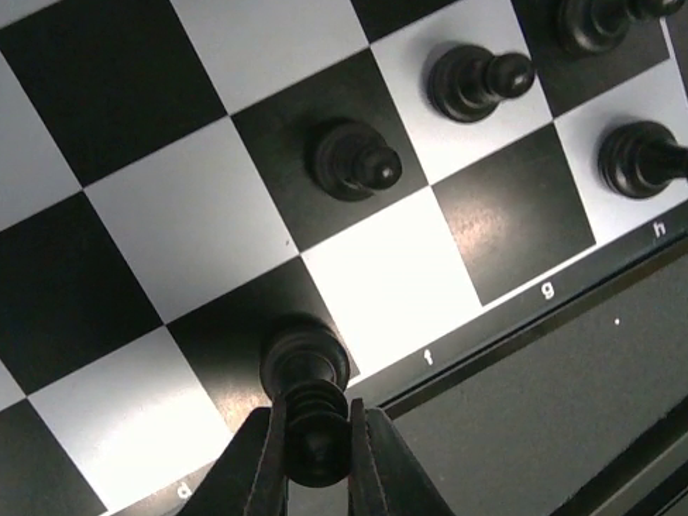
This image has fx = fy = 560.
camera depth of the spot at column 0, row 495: 11.3 cm.
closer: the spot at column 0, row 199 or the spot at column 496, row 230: The spot at column 0, row 199.
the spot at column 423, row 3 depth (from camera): 11.1 cm.
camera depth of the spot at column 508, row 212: 12.5 cm.
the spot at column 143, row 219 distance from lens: 10.7 cm.
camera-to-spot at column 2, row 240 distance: 10.2 cm.
